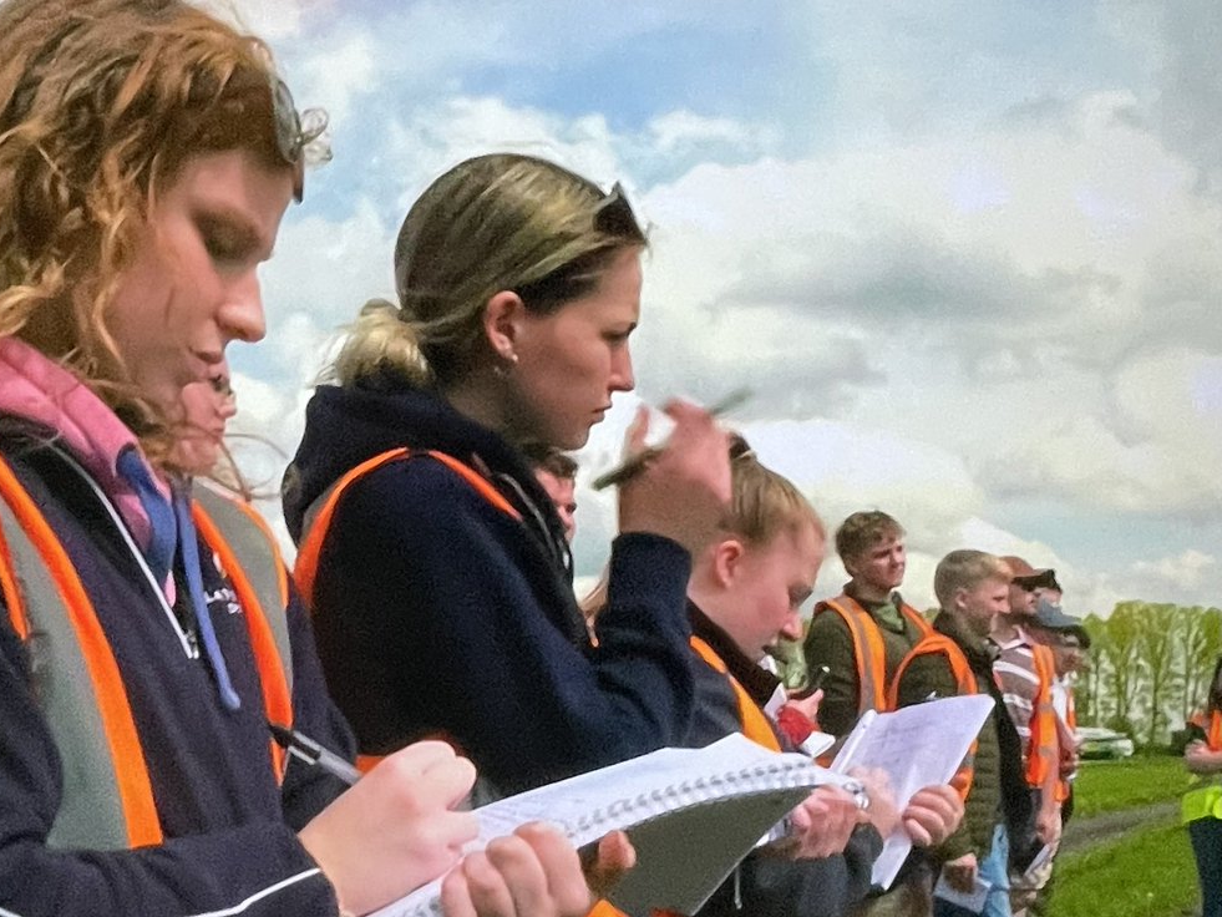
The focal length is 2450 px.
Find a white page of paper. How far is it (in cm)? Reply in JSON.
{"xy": [913, 756], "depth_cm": 228.0}
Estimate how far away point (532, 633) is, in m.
2.061
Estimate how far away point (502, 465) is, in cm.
216.4
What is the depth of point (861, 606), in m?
2.274
